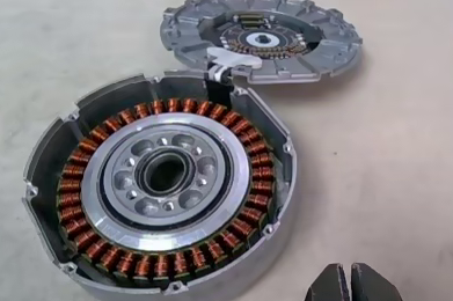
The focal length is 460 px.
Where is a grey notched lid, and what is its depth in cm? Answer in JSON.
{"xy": [302, 42], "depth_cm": 21.6}
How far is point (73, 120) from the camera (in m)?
0.162
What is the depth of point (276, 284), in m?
0.149
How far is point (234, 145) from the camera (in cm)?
15.8
